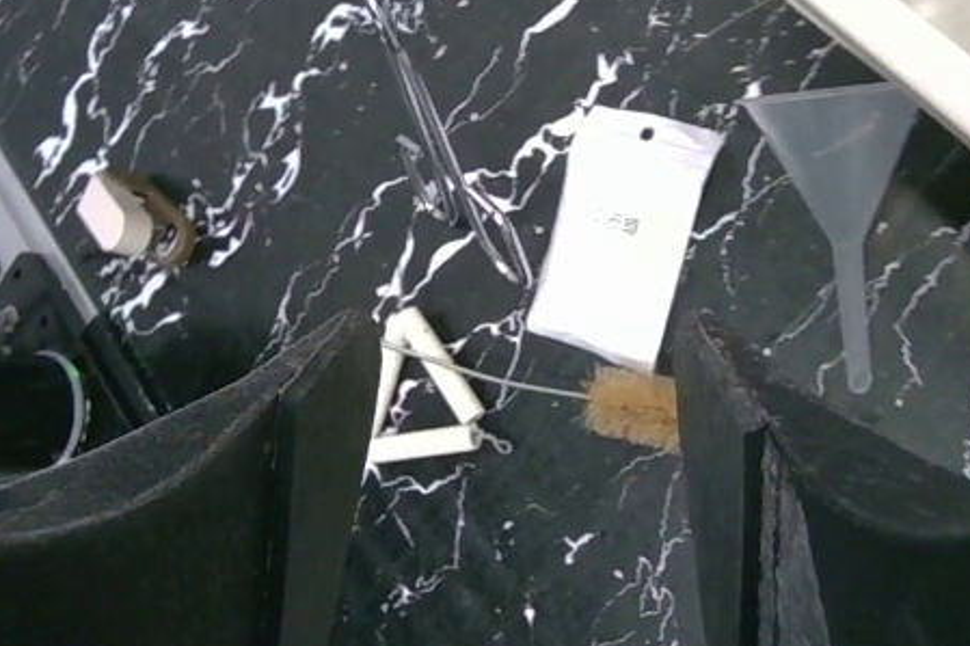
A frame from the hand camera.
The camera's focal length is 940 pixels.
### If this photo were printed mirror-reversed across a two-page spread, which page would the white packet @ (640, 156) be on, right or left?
Left.

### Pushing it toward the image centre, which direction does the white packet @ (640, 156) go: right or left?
Left.

